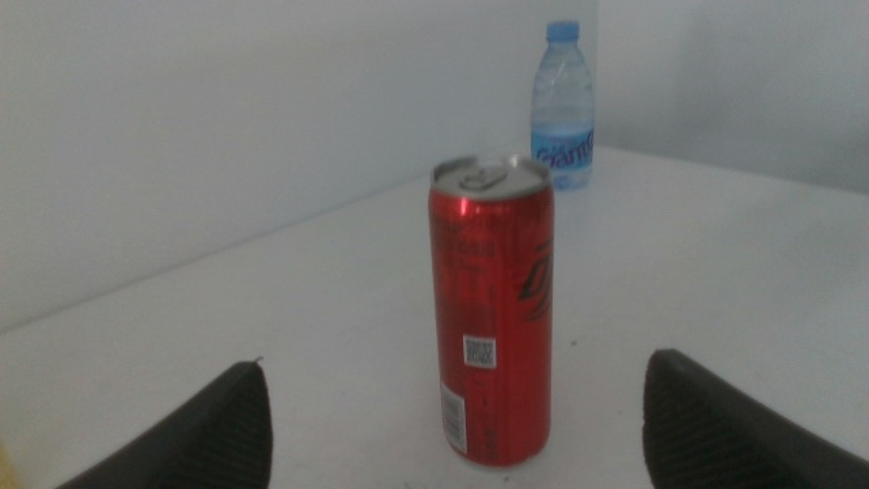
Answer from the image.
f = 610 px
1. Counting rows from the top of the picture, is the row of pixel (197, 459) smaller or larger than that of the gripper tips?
larger
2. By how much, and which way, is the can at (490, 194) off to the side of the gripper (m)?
0.019m right
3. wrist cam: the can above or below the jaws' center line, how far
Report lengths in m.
0.004m up
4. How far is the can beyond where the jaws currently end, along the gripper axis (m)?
0.133m
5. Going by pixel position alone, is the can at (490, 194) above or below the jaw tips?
above
